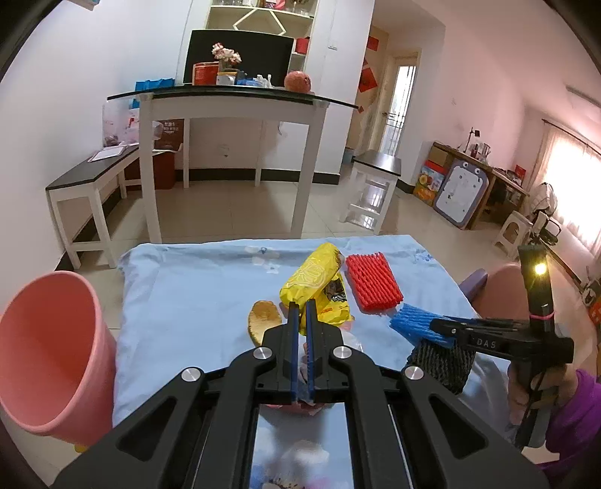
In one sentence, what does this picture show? Your black gripper reaches over a light blue cloth with several colorful items on it, in a home with a table and benches, while a person holds another black device on the right.
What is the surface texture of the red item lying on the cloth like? Bumpy and knobbly
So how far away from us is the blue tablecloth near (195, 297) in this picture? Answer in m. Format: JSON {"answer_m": 0.26}
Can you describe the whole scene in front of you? You are looking at a bright room with white walls and a tiled floor, where a light blue cloth holds a yellow package, a red textured item, a blue item and a dark mesh-like item. A pink bucket stands on the left, and a person's hand holds a black device with a small light on the right. Behind the cloth are a tall dark-topped table, benches and a window with sunlight coming through.
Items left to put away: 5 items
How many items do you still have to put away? I still have 5 items to put away.
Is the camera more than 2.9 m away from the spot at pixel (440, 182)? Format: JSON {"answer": false}
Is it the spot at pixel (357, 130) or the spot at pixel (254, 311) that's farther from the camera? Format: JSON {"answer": "spot at pixel (357, 130)"}
